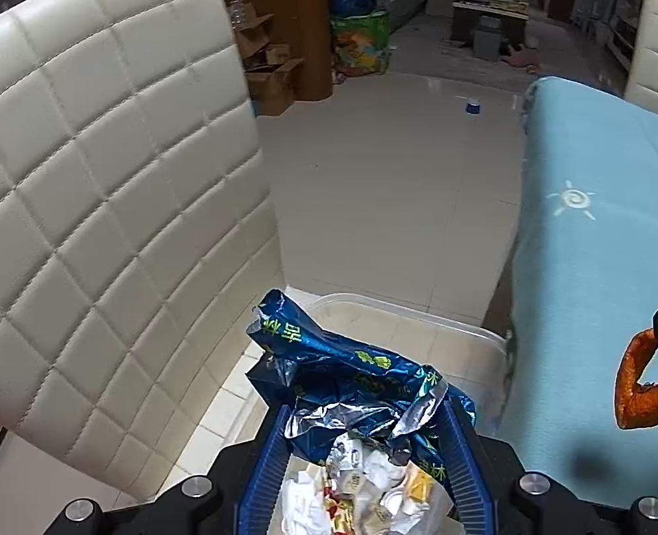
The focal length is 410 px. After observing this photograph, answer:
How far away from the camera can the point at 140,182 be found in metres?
0.328

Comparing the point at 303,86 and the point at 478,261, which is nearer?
the point at 478,261

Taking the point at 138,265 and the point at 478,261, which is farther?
the point at 478,261

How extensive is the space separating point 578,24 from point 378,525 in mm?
5719

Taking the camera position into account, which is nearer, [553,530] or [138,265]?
[553,530]

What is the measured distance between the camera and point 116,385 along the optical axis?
0.340m

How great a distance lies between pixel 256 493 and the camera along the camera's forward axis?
0.253ft

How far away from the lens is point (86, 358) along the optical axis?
30.2 centimetres

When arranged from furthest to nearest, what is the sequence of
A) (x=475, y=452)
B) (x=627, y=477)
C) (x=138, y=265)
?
(x=138, y=265), (x=627, y=477), (x=475, y=452)

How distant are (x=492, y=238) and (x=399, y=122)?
878 mm

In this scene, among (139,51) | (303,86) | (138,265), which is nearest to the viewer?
(139,51)

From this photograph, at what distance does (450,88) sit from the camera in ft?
7.299

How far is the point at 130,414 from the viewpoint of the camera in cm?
36.2

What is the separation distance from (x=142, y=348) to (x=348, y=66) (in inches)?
92.91

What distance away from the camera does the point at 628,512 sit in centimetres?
5.5

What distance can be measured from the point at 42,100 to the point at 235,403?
426 mm

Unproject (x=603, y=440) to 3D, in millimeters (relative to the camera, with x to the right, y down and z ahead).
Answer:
(133, 83, 153)

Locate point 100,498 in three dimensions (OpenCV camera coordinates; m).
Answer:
(-0.604, 0.566, 0.803)

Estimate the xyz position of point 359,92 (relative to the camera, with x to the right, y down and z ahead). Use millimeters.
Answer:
(158, -1010, 2197)

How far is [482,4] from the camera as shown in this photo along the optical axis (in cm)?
249.2

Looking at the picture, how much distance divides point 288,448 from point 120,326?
0.292 metres

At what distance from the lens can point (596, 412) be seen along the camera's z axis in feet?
0.538

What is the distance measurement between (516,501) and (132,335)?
1.204 feet
